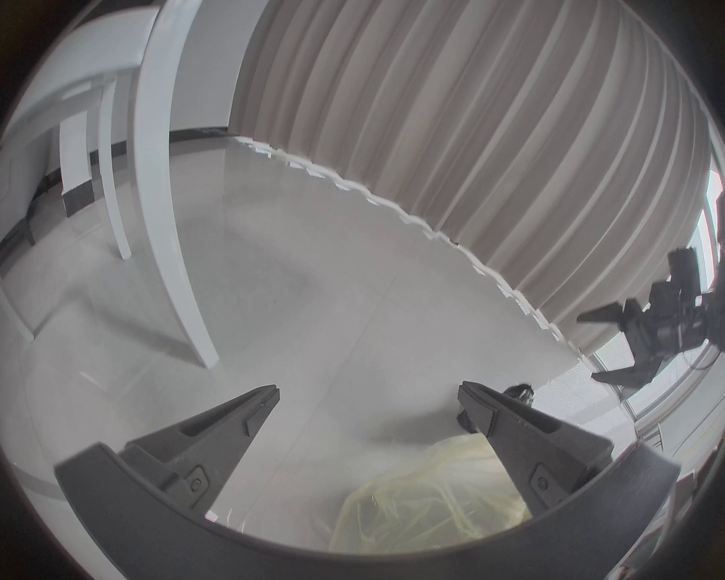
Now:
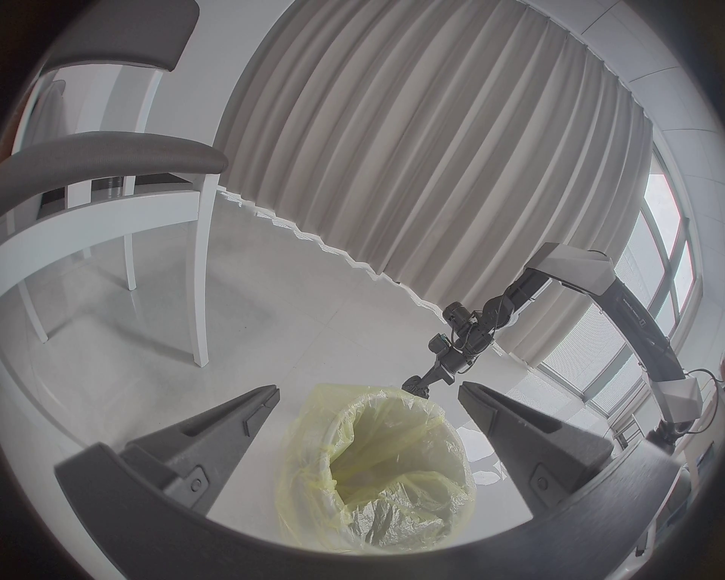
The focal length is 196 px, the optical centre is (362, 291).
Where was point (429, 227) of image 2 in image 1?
[499, 179]
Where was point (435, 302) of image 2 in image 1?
[498, 269]
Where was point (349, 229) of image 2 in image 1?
[399, 181]
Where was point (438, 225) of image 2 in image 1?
[510, 179]
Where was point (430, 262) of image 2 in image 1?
[497, 222]
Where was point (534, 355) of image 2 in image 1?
[589, 344]
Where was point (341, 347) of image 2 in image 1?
[406, 328]
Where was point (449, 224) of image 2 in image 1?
[522, 178]
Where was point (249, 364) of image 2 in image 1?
[281, 359]
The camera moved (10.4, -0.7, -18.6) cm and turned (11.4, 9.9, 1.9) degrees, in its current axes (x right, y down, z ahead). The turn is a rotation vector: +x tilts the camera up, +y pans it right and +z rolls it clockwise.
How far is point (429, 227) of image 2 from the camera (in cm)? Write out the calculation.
In image 1: (499, 179)
Lens distortion: too large to triangulate
Depth by eye ≈ 116.7 cm
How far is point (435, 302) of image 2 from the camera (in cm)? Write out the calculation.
In image 1: (498, 269)
Lens distortion: too large to triangulate
Depth by eye ≈ 136.8 cm
